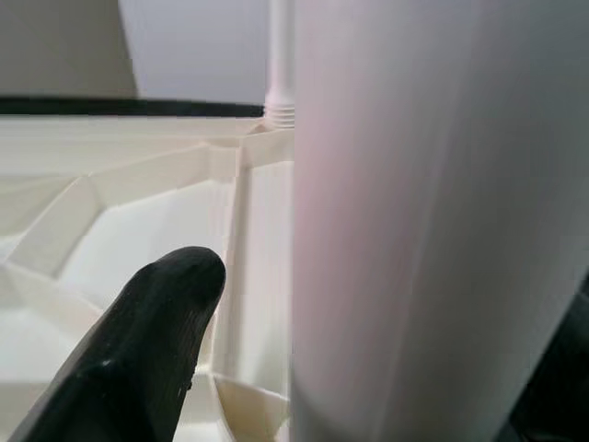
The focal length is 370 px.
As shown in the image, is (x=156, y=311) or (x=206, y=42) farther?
(x=206, y=42)

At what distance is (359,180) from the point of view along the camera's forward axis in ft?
0.149

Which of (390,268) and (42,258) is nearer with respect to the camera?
(390,268)

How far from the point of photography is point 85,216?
0.267 meters

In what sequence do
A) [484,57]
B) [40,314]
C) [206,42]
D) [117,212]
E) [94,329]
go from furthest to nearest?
[206,42], [117,212], [40,314], [94,329], [484,57]

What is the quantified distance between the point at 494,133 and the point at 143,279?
0.220ft

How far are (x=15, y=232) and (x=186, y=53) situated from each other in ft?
1.041

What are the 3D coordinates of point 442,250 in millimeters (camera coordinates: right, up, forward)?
(18, -4, 46)

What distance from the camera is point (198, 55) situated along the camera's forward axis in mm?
463

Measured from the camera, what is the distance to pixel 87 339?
62 millimetres

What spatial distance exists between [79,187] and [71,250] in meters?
0.064

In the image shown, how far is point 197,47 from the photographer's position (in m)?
0.459

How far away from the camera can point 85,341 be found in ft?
0.204

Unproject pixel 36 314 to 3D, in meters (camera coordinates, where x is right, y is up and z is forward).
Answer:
(-0.133, -0.050, 0.191)

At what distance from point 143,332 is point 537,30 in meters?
0.066

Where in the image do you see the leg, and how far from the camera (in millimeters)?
[414, 231], 45 millimeters

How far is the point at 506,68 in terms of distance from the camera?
3.7 cm

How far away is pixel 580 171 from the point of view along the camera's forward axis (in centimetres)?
4.0
